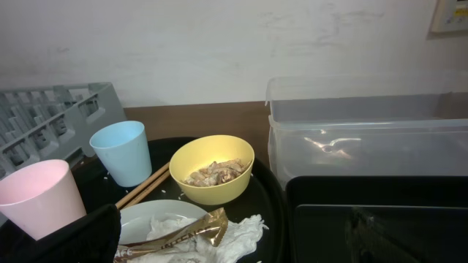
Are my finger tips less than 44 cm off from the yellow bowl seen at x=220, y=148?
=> Yes.
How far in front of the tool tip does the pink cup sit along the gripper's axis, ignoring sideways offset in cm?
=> 12.7
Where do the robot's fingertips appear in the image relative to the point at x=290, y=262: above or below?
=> Above.
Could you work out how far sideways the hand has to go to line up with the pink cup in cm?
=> 20.9 left
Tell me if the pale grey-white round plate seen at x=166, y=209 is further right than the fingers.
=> No.
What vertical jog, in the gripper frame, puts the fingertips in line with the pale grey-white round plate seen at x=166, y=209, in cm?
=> 14.6 down
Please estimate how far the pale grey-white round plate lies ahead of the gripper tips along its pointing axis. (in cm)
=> 16.2
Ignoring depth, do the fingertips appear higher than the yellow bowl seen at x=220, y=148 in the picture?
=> No.
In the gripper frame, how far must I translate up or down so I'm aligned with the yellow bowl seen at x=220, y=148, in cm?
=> 11.4 down
